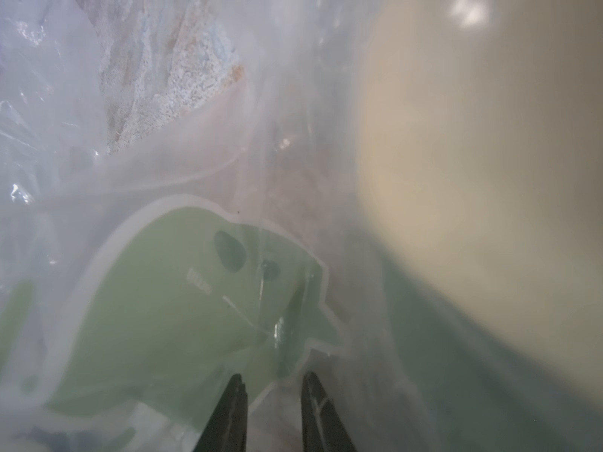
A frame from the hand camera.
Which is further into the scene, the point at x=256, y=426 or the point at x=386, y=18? The point at x=256, y=426.
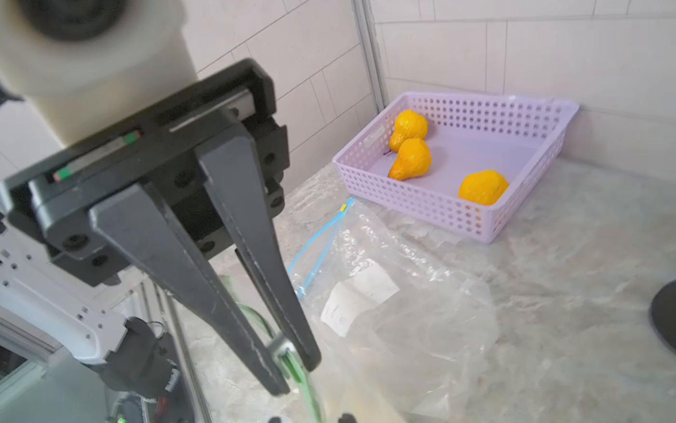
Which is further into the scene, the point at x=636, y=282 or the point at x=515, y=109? The point at x=515, y=109.
